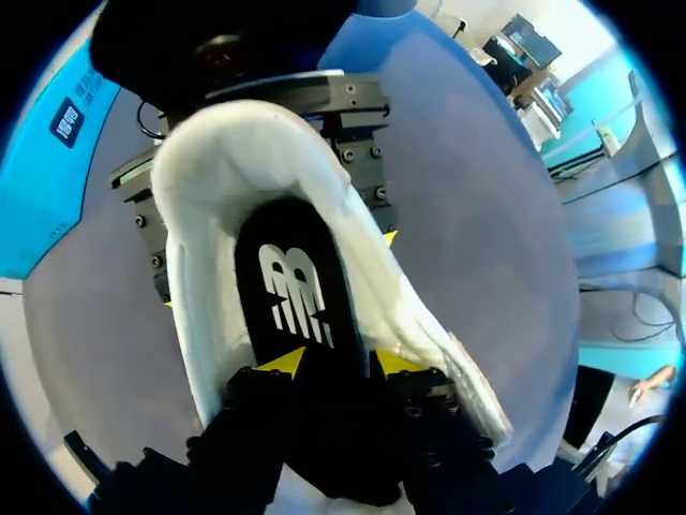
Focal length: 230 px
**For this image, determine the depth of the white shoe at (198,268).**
6.6 centimetres.

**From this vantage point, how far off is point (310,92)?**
6.9 centimetres.

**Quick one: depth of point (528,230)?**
19.8 centimetres.

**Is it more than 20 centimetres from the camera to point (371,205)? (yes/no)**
No.

